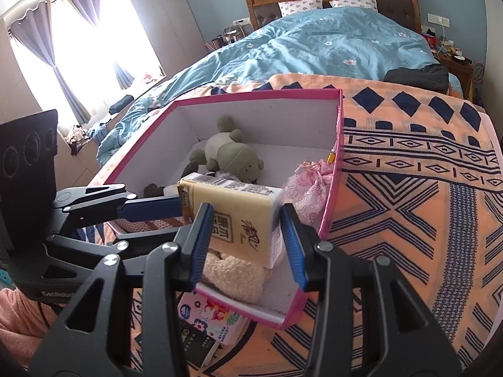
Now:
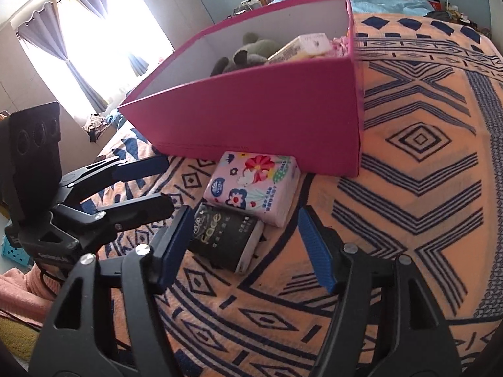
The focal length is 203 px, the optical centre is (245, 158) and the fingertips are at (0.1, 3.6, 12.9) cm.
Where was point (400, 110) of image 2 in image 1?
[360, 253]
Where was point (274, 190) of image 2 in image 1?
[227, 330]
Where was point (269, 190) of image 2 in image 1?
[223, 329]
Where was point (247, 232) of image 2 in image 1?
[207, 348]
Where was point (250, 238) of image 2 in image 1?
[210, 350]
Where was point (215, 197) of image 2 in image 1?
[183, 318]
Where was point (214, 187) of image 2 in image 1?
[183, 311]
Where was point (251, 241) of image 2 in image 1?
[211, 351]
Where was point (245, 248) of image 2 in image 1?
[207, 355]
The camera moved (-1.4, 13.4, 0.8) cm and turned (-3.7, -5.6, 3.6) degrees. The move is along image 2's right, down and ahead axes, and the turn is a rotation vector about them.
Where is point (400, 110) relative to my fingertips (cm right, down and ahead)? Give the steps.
Same point in image 1: (360, 253)
Lens distortion: too large to triangulate
Estimated depth ≈ 16.0 cm
Right of the camera ≈ 16.0 cm
Down from the camera ≈ -4.9 cm
From the fingertips = (right, down, depth) − fingertips = (16.0, -4.9, 16.0) − (0.1, 3.6, 12.9) = (15.9, -8.5, 3.1) cm
Would the fingertips close on that exact spot? no
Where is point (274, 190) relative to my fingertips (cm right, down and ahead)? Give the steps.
Same point in image 1: (227, 330)
Lens distortion: too large to triangulate
Estimated depth ≈ 14.5 cm
Right of the camera = (x − centre x) × depth / focal length = (274 − 245) × 14.5 / 203 = 2.1 cm
Down from the camera = (y − centre y) × depth / focal length = (190 − 158) × 14.5 / 203 = 2.3 cm
From the fingertips = (right, down, depth) − fingertips = (2.1, 2.3, 14.5) − (0.1, 3.6, 12.9) = (2.0, -1.3, 1.6) cm
Would the fingertips close on that exact spot? no
